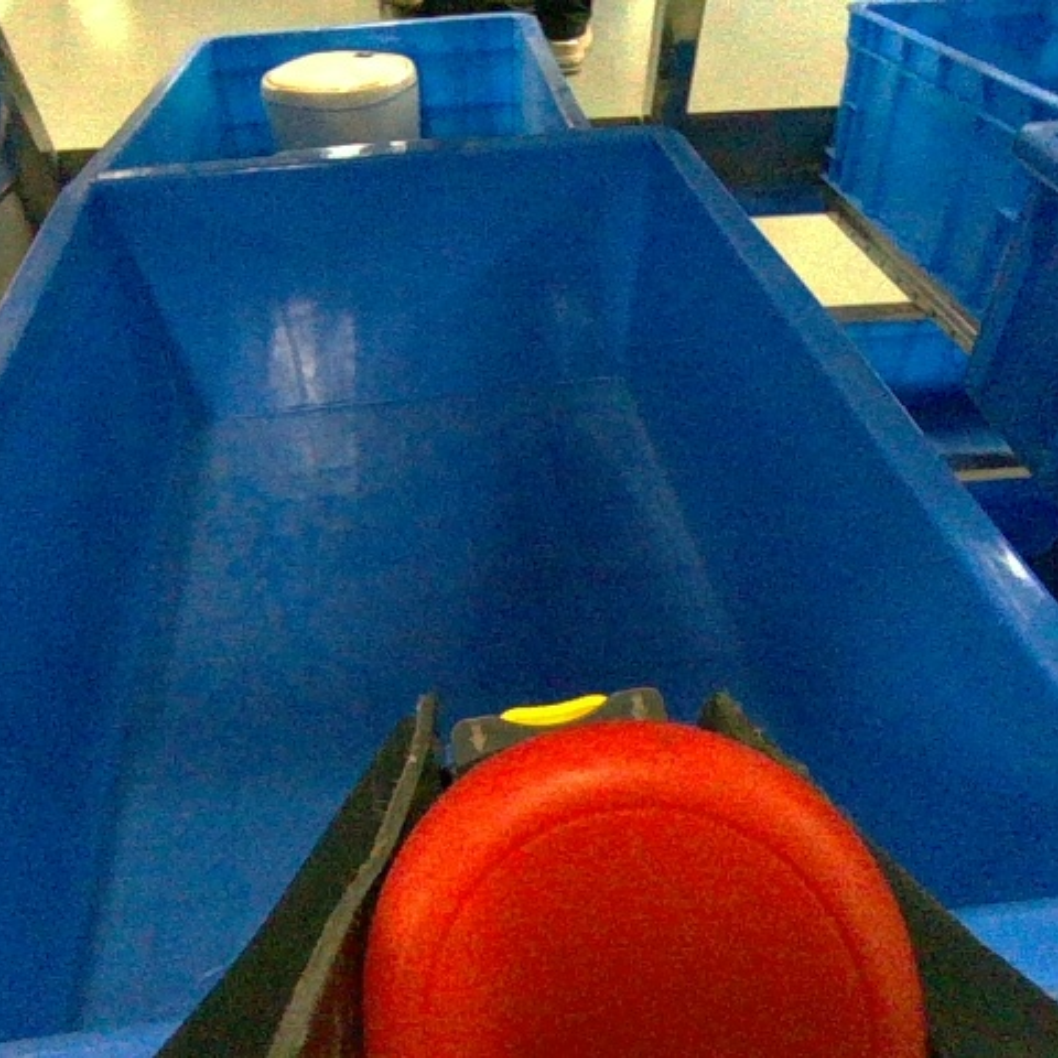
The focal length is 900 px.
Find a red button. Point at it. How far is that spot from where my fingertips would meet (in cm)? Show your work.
Where the fingertips would meet: pixel (566, 748), depth: about 10.0 cm
Red button: pixel (644, 904), depth: about 6.1 cm
Forward = object depth - fingertip depth = 6.1 - 10.0 = -3.9 cm
Right of the fingertips: about 0.2 cm
Down from the fingertips: about 0.2 cm
Straight-line distance = sqrt(forward^2 + right^2 + down^2) = sqrt((-3.9)^2 + 0.2^2 + 0.2^2) = 3.9 cm
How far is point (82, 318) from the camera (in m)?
0.455
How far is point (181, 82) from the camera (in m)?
0.760
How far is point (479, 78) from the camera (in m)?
0.876
